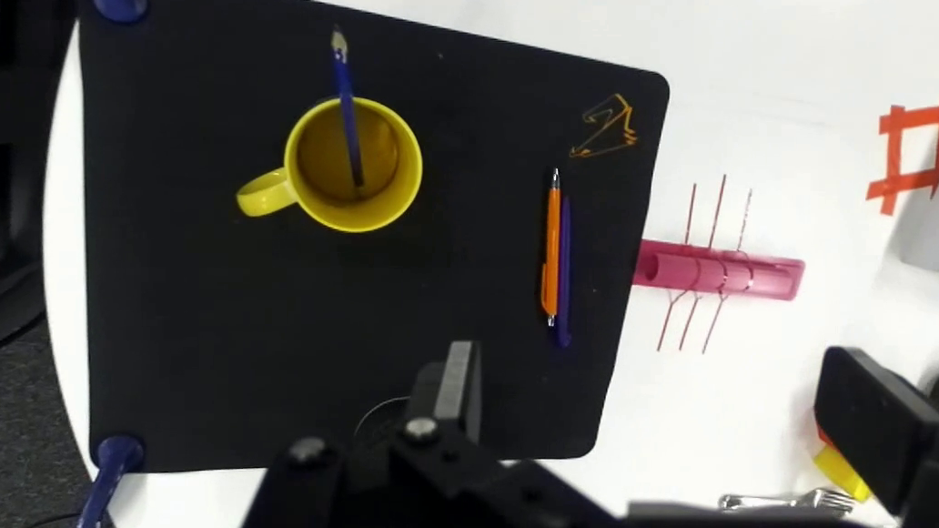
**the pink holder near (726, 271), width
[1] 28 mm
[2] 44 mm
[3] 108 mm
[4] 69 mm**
2

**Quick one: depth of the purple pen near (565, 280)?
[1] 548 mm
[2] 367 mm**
1

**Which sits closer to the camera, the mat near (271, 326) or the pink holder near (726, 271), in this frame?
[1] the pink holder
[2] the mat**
2

